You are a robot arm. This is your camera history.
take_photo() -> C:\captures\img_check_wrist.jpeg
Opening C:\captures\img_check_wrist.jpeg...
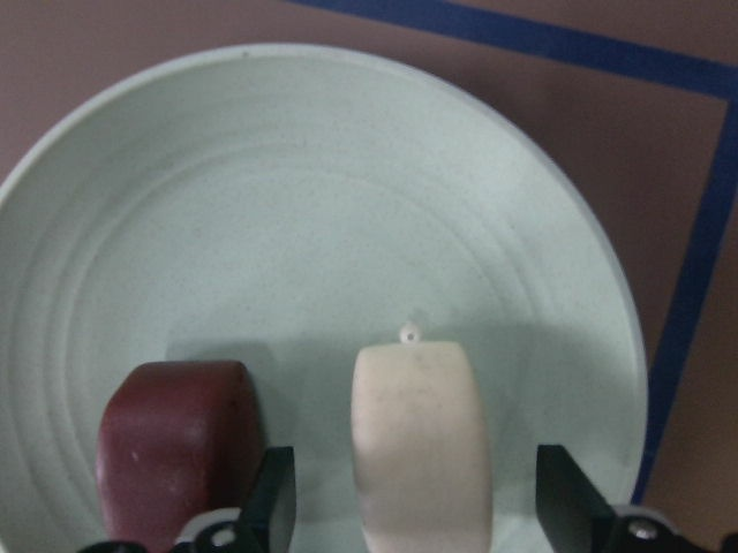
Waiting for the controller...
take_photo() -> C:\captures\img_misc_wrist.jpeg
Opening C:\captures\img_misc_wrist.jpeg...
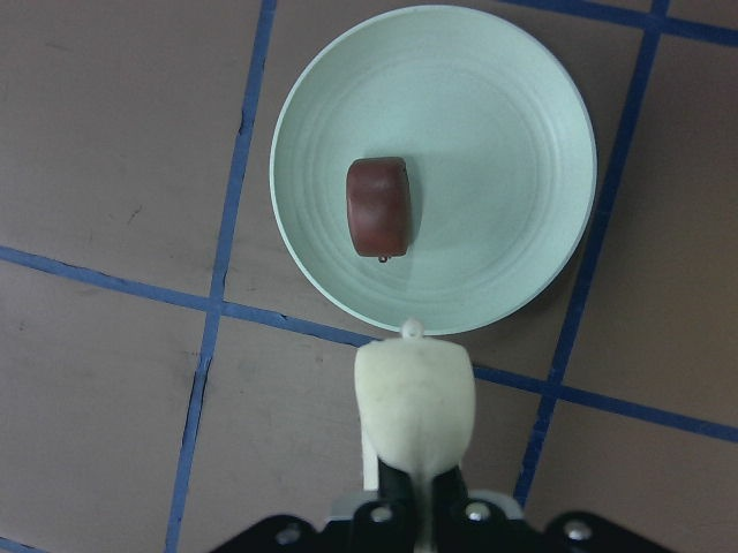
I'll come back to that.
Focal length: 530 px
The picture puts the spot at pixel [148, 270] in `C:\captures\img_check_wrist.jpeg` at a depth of 0.167 m.
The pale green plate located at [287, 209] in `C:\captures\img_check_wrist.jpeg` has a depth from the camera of 0.164 m.
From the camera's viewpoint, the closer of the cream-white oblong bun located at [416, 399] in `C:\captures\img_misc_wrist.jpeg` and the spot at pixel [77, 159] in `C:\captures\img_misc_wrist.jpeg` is the cream-white oblong bun located at [416, 399] in `C:\captures\img_misc_wrist.jpeg`.
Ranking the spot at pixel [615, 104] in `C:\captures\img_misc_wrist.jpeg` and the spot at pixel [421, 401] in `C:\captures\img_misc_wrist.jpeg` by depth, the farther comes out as the spot at pixel [615, 104] in `C:\captures\img_misc_wrist.jpeg`.
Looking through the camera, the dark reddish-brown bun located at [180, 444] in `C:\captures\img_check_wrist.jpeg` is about 0.139 m away.
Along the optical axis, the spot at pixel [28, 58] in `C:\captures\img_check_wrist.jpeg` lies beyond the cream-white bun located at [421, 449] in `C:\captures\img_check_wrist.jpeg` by 0.030 m.
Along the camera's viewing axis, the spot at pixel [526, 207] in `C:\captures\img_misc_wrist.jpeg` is 0.341 m out.
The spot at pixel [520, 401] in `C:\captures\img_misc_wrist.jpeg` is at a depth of 0.361 m.
